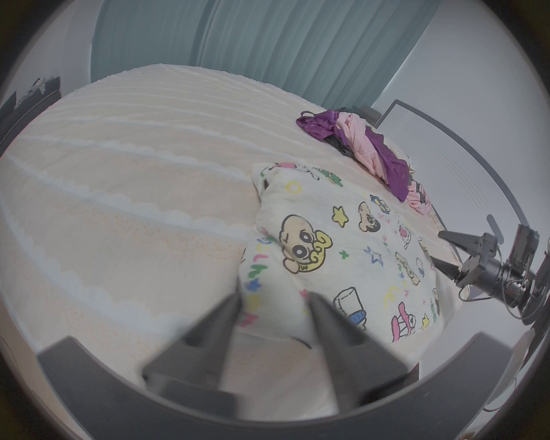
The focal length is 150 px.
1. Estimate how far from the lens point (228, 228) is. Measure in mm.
122 mm, roughly.
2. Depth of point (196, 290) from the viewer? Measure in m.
About 0.082 m.
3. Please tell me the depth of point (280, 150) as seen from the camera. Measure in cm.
About 23.7 cm from the camera.
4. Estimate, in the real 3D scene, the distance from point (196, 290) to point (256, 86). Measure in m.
Best guess: 0.899 m.
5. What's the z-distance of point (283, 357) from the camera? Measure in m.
The camera is 0.079 m from point (283, 357).
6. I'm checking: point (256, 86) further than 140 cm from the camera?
No
